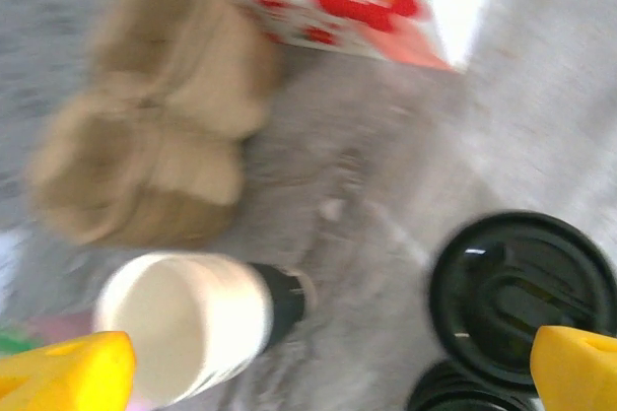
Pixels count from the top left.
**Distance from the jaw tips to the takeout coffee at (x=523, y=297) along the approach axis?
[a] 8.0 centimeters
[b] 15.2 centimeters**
[a] 8.0 centimeters

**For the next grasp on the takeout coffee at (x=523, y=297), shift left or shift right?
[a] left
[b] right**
[b] right

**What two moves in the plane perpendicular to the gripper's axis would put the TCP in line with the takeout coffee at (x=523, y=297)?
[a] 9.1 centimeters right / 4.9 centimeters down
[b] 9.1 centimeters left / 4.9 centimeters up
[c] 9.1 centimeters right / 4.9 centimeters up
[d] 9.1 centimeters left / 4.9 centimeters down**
[a] 9.1 centimeters right / 4.9 centimeters down

